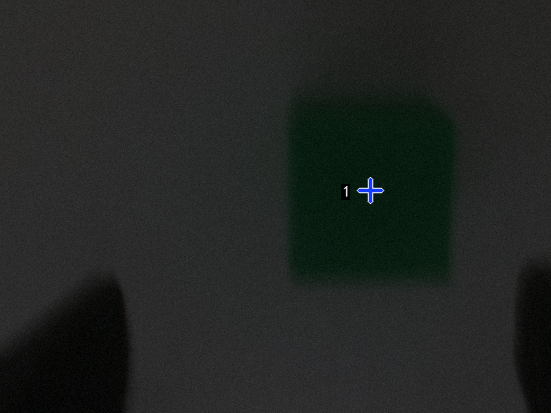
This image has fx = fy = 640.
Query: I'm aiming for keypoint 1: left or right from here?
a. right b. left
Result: a
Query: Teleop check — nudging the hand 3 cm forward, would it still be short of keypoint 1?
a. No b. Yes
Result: b
